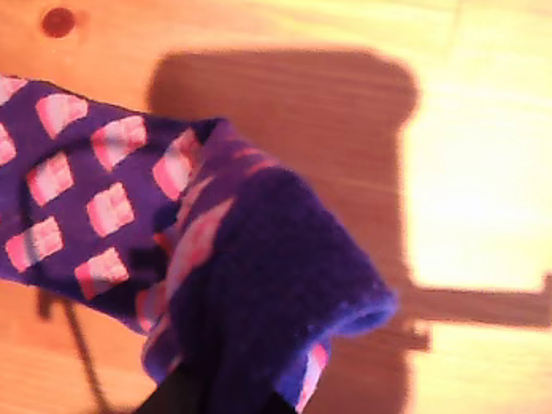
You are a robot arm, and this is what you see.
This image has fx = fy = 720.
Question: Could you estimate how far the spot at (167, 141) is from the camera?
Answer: 26.2 centimetres

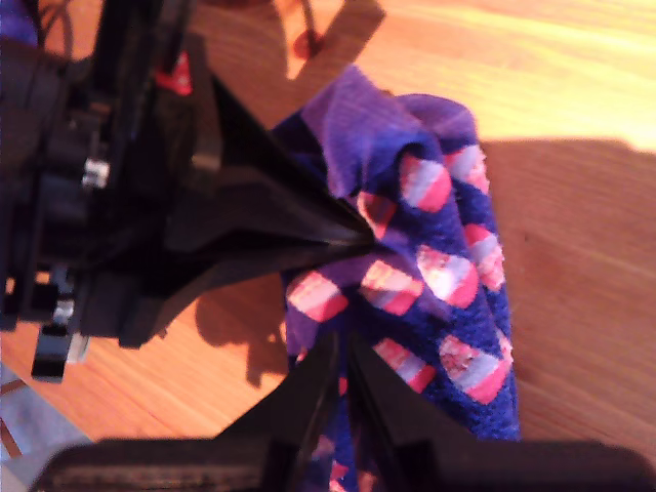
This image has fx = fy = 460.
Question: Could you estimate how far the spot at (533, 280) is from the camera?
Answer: 15.1 centimetres

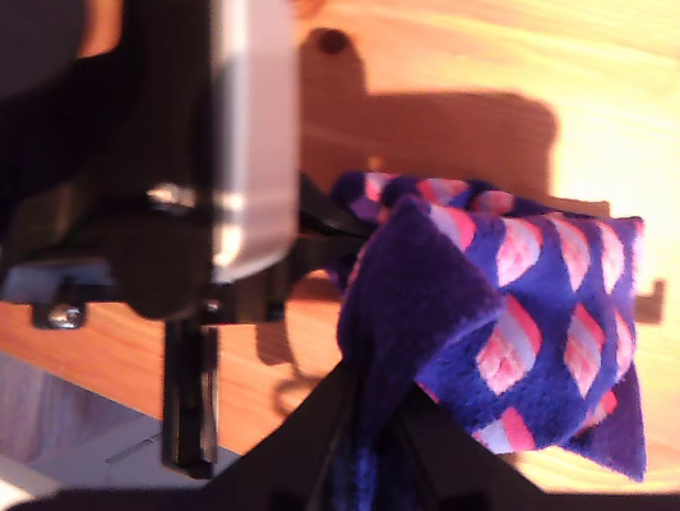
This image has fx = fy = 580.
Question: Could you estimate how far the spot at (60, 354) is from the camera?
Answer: 35.1 centimetres

